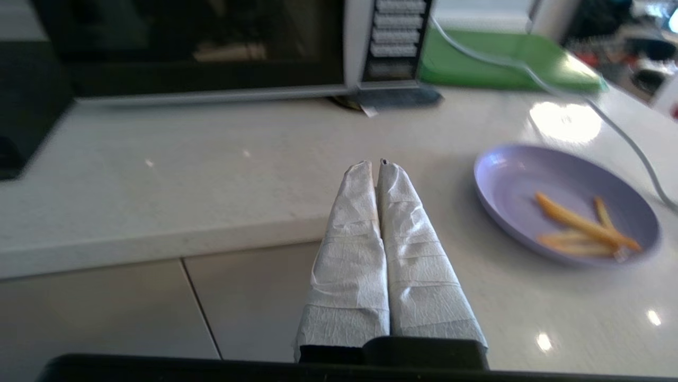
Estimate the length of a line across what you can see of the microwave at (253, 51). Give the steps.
Physical span ≈ 47.5 cm
Edge pixels: (55, 51), (420, 51)
Span in pixels = 420 - 55 = 365 px
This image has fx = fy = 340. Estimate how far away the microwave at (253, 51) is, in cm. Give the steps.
Depth = focal length · physical span / span in pixels = 340 · 47.5 / 365 = 44.2 cm
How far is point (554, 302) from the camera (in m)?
0.31
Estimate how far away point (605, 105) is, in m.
0.62
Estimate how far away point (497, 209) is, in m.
0.39
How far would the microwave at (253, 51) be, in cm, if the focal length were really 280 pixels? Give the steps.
Depth = focal length · physical span / span in pixels = 280 · 47.5 / 365 = 36.4 cm
